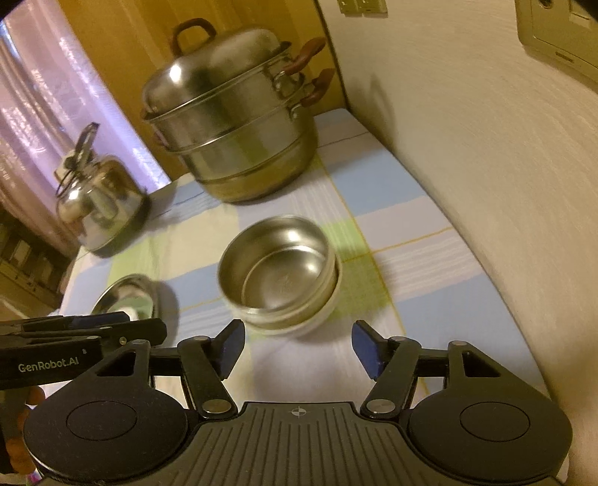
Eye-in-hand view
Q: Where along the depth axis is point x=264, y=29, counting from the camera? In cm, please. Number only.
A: 31.2
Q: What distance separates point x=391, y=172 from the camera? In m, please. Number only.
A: 0.418
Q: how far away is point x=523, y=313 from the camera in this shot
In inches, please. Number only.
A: 8.5
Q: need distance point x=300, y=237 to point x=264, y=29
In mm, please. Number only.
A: 322
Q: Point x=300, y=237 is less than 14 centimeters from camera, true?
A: No
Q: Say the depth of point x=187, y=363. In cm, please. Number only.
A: 7.7
